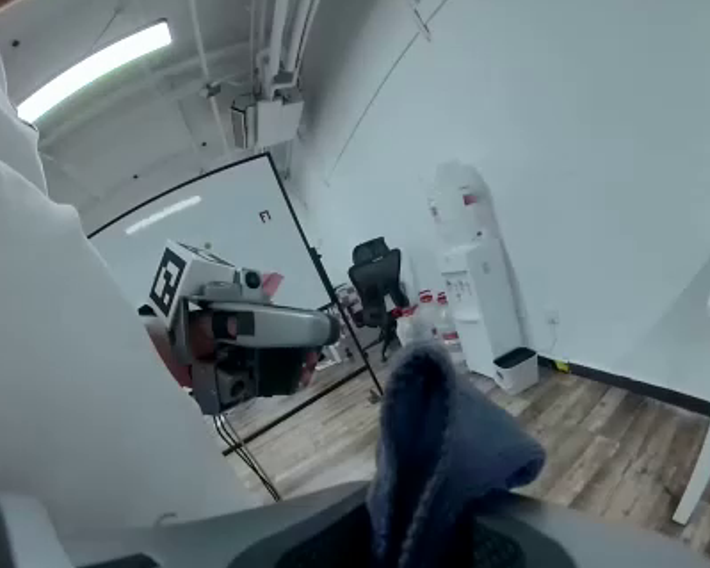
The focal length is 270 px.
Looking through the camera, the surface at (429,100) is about 4.9 feet away.
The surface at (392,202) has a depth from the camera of 7.5 feet.
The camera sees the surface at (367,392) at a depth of 6.2 feet.
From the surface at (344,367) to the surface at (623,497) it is 7.6 feet.
